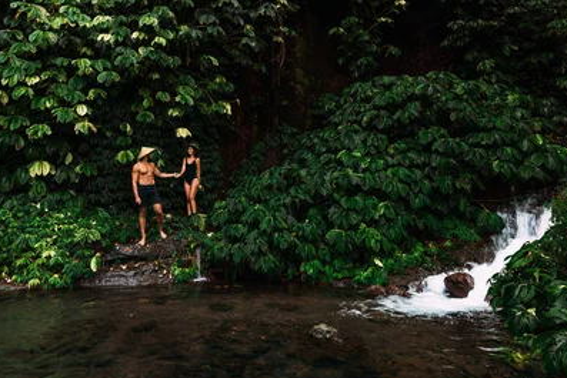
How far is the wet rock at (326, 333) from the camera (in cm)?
409.4
